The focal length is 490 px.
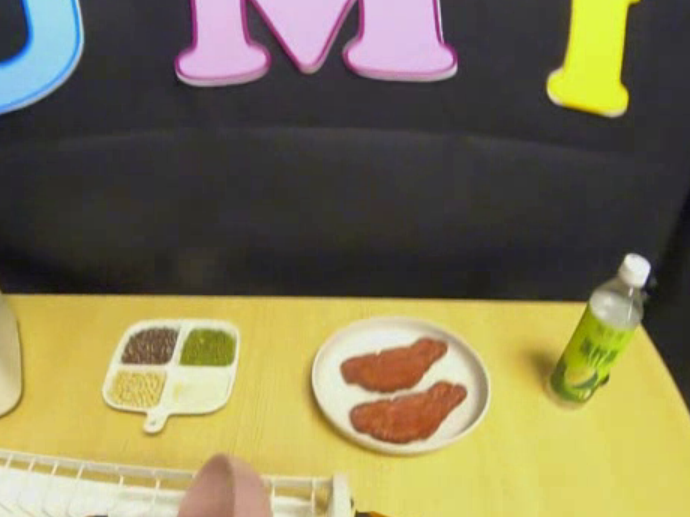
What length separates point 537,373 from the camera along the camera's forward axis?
22.64 inches

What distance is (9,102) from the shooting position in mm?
520

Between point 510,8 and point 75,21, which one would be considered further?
point 510,8

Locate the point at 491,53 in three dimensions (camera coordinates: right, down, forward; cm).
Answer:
(21.1, -32.1, 59.6)

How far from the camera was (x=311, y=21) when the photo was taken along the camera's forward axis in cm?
54.3

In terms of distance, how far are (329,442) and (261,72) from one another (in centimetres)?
50.1

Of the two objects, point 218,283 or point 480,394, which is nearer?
point 480,394

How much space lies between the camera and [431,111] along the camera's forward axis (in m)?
0.635

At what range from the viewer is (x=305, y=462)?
44.5cm

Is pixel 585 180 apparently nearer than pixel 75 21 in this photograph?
No

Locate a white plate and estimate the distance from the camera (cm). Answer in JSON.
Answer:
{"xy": [401, 382], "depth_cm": 53.1}

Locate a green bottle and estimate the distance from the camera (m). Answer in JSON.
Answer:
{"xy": [597, 337], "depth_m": 0.471}

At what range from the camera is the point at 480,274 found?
31.61 inches

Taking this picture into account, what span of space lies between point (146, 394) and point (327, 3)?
57.5cm

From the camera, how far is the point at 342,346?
1.892 feet

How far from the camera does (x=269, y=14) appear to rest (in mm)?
529

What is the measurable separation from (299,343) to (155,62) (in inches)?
17.59

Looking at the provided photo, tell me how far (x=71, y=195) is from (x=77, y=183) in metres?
0.025

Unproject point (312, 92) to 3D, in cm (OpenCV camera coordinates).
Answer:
(-3.1, -24.5, 59.8)
